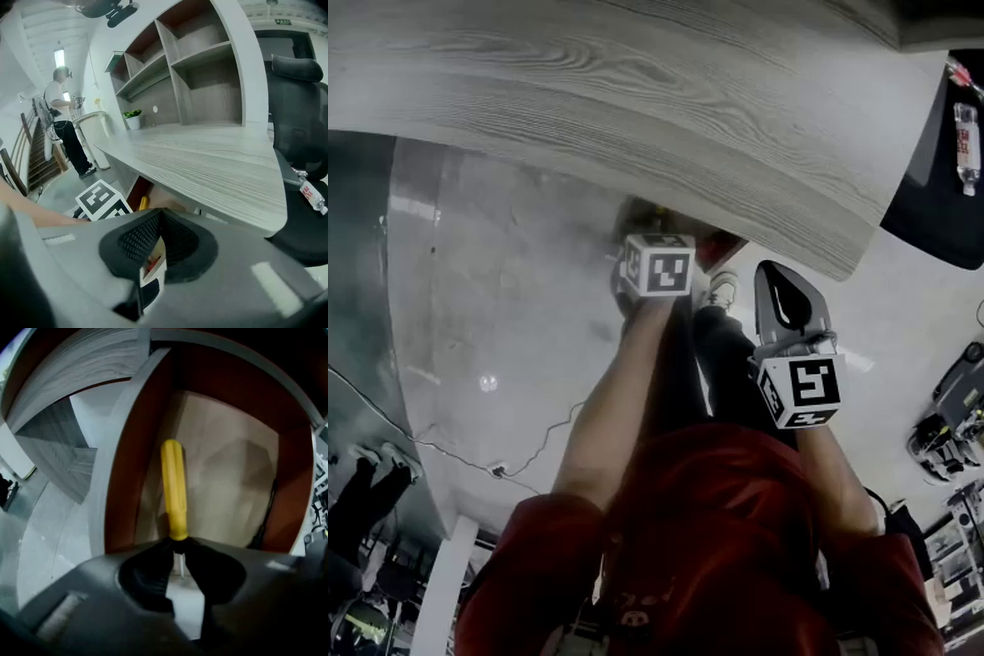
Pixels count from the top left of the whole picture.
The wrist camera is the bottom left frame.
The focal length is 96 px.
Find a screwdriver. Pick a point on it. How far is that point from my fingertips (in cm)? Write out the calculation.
Where the fingertips would meet: pixel (181, 534), depth ≈ 11.0 cm
Screwdriver: pixel (174, 487), depth ≈ 9.9 cm
Forward = object depth - fingertip depth = 9.9 - 11.0 = -1.1 cm
Right of the fingertips ≈ -0.9 cm
Down from the fingertips ≈ -5.6 cm
Straight-line distance = √(forward² + right² + down²) = √((-1.1)² + (-0.9)² + (-5.6)²) = 5.8 cm
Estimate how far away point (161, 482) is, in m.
0.105
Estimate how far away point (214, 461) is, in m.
0.103
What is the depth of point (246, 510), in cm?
11.0
